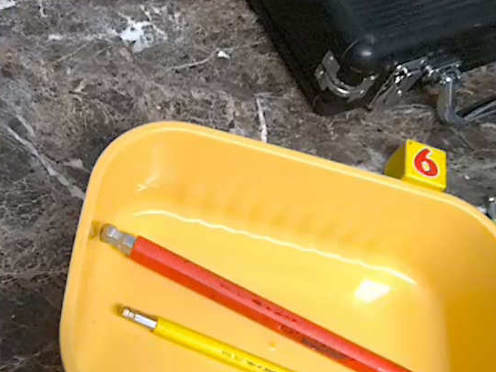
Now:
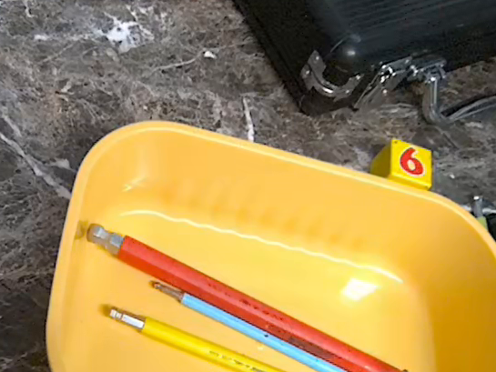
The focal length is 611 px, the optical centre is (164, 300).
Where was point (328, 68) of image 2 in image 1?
[343, 69]
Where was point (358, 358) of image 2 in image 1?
[370, 360]
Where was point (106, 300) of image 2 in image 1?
[119, 300]
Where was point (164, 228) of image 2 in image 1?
[176, 228]
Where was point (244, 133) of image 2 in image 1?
[257, 133]
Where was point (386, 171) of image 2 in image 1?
[400, 172]
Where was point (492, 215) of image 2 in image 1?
out of view
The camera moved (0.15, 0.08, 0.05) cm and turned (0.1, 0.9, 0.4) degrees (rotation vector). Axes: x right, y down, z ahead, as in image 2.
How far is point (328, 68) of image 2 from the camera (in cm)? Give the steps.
Match in image 1: (343, 69)
Lens distortion: small, but non-square pixels can throw off triangulation
Depth ≈ 38.9 cm
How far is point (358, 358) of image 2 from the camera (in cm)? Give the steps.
Match in image 1: (370, 360)
Lens distortion: small
Without the rotation = (370, 360) rotated by (-0.1, -0.9, -0.4) degrees = (360, 359)
Disparity in x = 360 - 358 = 2 px, too small to triangulate
Depth ≈ 34.6 cm
